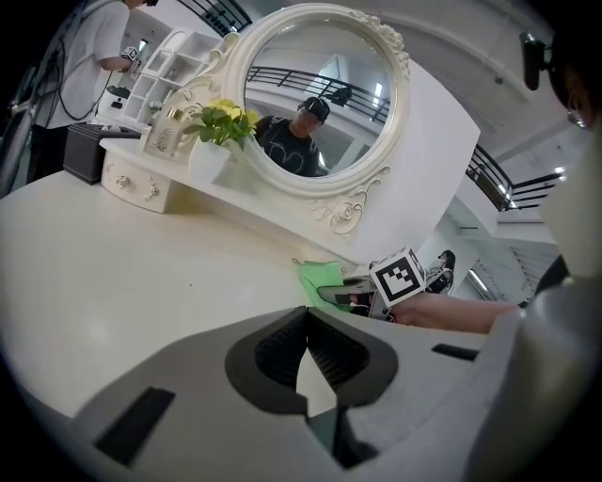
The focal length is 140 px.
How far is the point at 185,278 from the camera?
0.153 metres

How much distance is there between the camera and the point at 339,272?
29.2cm

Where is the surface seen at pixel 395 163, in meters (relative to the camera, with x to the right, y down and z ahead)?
(0.340, -0.274, 0.428)

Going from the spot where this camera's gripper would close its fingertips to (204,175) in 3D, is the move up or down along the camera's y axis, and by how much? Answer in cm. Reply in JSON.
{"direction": "up", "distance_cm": 16.5}

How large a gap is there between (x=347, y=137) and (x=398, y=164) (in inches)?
112.63

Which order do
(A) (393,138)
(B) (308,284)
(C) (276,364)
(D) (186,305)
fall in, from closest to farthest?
(C) (276,364) → (D) (186,305) → (B) (308,284) → (A) (393,138)

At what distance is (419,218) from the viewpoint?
2.019 feet

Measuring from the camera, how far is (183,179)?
183 millimetres

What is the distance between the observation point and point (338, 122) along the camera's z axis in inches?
97.52

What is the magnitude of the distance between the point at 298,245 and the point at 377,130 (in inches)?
130.44

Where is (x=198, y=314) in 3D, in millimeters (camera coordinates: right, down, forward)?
(-118, 87, 127)

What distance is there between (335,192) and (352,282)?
26.7 centimetres

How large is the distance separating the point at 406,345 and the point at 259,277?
0.241 meters

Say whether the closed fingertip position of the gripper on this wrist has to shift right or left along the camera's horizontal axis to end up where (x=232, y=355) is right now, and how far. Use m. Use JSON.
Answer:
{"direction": "left", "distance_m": 0.036}

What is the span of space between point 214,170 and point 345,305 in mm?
341

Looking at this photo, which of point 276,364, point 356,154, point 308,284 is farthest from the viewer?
point 356,154

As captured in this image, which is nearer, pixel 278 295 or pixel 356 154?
pixel 278 295

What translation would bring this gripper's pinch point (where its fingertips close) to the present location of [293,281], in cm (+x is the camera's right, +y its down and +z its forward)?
(-2.7, 4.1, 19.4)

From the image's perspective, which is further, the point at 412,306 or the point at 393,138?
the point at 393,138

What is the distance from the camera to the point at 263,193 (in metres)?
0.363

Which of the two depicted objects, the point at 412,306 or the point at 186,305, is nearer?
the point at 186,305

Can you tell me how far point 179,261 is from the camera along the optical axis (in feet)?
0.539

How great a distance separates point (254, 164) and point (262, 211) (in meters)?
0.128

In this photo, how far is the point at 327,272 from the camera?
298 millimetres

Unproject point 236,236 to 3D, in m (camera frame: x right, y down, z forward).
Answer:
(-0.155, -0.003, 0.314)

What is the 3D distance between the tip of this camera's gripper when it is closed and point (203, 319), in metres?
0.127

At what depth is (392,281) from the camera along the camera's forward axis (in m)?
0.183
